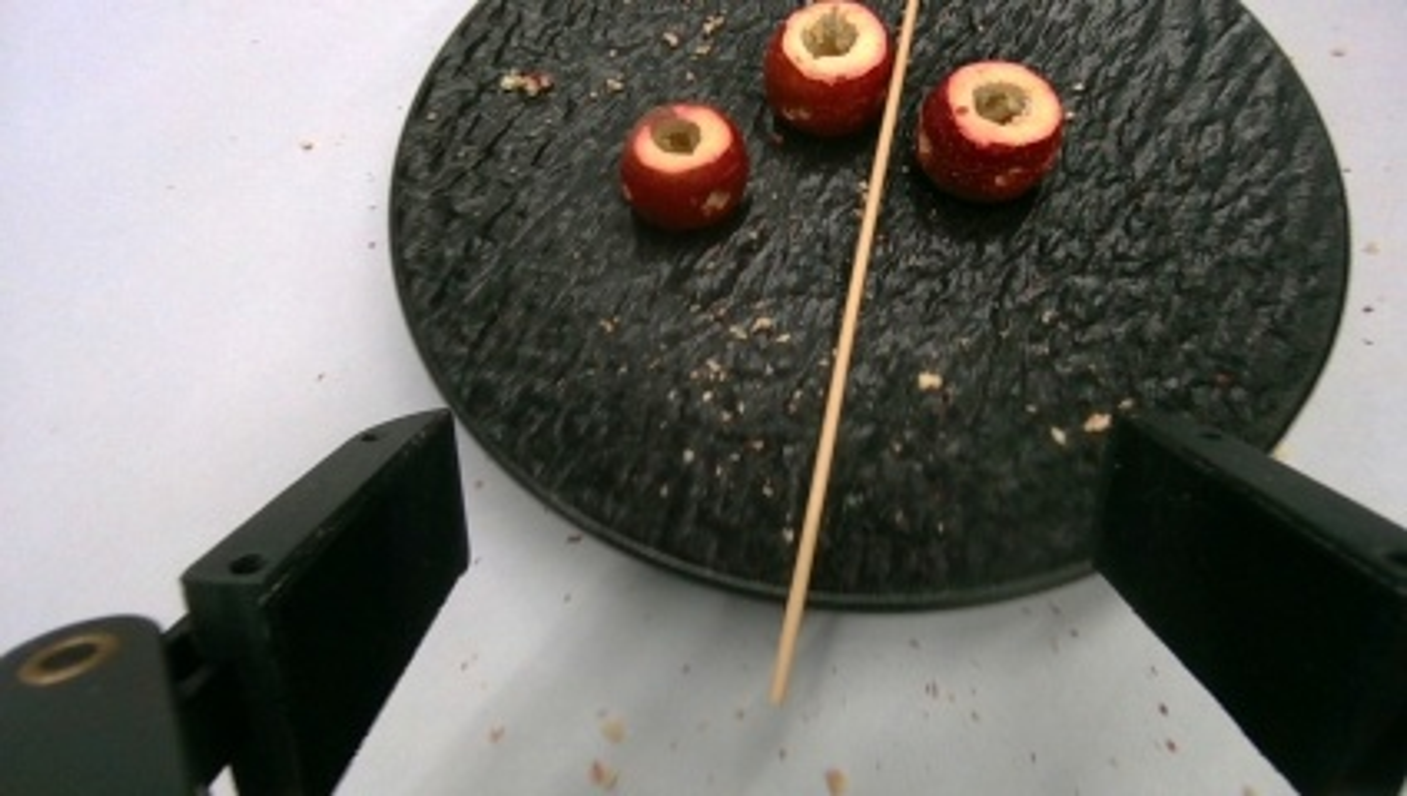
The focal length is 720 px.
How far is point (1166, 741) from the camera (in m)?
0.132
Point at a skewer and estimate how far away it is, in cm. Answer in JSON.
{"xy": [841, 349], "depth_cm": 15.3}
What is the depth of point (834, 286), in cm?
16.4
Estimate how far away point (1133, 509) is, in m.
0.088
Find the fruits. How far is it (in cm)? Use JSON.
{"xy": [685, 164], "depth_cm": 15.7}
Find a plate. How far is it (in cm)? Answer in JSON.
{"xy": [1080, 300], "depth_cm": 15.7}
